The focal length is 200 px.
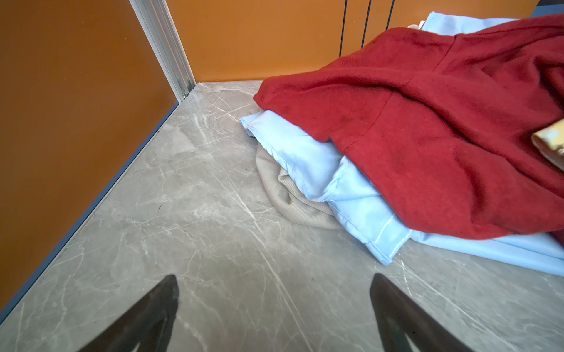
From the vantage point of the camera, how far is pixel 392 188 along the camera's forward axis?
13.9cm

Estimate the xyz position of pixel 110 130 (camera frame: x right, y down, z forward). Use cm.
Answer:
(-25.7, -6.1, 30.7)

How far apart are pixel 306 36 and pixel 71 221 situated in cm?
45.6

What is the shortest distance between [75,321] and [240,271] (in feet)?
0.434

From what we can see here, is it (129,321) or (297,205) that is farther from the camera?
(297,205)

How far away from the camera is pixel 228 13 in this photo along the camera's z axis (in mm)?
362

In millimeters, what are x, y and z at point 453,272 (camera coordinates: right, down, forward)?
(133, 70, 147)

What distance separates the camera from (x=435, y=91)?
167 mm

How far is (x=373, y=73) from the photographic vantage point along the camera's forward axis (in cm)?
18.1

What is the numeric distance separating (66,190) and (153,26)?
0.979 ft

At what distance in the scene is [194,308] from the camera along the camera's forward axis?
152mm

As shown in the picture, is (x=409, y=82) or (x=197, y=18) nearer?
(x=409, y=82)

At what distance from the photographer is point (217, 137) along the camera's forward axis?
28.8cm

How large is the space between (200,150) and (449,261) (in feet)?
0.928

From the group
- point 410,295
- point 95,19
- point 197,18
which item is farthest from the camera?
point 197,18

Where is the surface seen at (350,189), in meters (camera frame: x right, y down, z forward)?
(0.057, 0.011, 0.149)

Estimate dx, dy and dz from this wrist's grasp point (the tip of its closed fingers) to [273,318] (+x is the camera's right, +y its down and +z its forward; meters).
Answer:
(-0.001, 0.047, 0.048)

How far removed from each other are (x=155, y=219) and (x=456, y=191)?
0.267 m

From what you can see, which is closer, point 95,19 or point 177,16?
point 95,19

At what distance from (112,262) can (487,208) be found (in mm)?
305

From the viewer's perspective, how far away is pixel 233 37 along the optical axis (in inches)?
15.35

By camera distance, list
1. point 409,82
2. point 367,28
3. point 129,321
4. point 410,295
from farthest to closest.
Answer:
point 367,28, point 409,82, point 410,295, point 129,321

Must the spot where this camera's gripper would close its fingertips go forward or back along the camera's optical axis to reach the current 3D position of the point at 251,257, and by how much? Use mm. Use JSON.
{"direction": "forward", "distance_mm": 77}

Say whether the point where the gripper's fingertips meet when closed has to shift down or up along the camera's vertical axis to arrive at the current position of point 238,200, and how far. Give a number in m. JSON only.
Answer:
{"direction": "up", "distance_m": 0.023}

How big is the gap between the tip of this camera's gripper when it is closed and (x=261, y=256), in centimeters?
8.0

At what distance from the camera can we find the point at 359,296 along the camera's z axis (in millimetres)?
145

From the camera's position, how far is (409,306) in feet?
0.235
